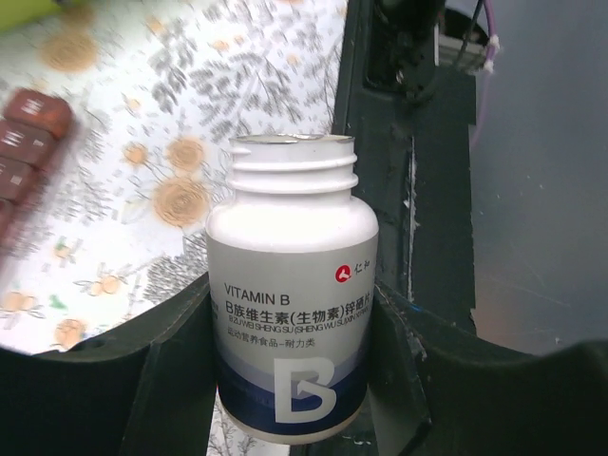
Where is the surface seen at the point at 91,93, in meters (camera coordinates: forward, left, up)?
(0.305, 0.169, 0.114)

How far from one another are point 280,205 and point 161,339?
0.040 meters

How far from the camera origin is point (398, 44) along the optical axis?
371 mm

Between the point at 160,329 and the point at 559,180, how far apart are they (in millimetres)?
394

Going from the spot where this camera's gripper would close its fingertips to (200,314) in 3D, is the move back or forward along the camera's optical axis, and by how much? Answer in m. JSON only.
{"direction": "back", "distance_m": 0.045}

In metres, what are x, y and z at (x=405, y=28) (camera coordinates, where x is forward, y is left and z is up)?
(0.367, -0.108, 0.202)

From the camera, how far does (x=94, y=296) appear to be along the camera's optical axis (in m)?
0.252

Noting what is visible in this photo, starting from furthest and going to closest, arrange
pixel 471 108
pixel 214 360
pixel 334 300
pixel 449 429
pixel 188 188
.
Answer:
pixel 471 108, pixel 188 188, pixel 214 360, pixel 334 300, pixel 449 429

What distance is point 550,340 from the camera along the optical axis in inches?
11.55

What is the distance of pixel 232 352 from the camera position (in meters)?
0.103

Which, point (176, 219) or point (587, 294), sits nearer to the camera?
point (176, 219)

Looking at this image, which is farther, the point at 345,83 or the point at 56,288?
the point at 345,83

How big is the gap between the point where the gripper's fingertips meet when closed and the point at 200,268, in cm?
13.8

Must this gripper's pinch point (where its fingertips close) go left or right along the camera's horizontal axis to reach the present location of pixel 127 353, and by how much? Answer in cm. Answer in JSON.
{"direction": "left", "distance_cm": 2.8}

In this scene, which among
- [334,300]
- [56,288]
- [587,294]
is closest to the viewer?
[334,300]

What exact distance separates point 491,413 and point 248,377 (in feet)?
0.219

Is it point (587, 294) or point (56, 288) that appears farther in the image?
point (587, 294)

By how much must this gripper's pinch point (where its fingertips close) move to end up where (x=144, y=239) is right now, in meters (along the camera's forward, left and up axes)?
(0.121, 0.109, 0.012)

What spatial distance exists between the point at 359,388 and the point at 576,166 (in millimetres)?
375

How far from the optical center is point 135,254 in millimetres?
266

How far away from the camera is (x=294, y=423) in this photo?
104 millimetres

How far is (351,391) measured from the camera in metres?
0.108

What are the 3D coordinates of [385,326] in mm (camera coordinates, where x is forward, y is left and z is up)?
(98, -23, -25)

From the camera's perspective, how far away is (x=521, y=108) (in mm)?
377

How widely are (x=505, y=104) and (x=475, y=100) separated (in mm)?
35

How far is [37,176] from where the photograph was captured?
26.4 cm

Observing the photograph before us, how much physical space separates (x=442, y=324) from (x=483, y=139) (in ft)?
1.050
